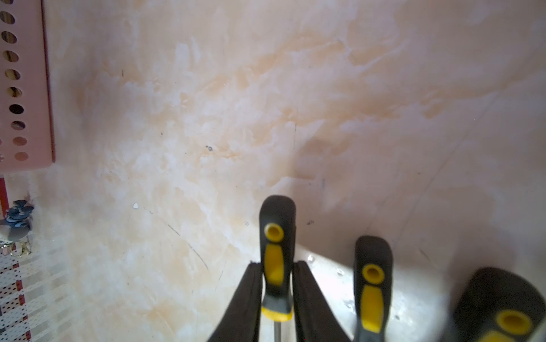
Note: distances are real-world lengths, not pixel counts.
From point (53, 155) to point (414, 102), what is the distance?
34.0cm

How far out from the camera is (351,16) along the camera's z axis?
85 millimetres

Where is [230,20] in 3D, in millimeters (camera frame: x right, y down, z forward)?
(-24, -79, 109)

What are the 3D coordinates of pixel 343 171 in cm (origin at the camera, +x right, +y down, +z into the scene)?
(3.5, 0.1, 9.4)

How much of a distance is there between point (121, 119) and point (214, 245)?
12.7 cm

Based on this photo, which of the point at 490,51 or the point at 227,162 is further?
the point at 227,162

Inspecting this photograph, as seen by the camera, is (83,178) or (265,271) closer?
(265,271)

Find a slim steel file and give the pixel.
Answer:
(277, 219)

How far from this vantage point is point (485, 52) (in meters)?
0.07

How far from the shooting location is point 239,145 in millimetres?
116

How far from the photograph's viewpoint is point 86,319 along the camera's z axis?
237mm

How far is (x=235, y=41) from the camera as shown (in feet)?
0.36

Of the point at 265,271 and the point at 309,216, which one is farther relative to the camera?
the point at 309,216

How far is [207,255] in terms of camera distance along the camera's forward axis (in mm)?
138

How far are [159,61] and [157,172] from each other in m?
0.07

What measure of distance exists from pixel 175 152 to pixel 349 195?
12.0cm

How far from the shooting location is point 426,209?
0.270 ft

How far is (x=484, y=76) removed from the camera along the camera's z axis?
2.77 inches
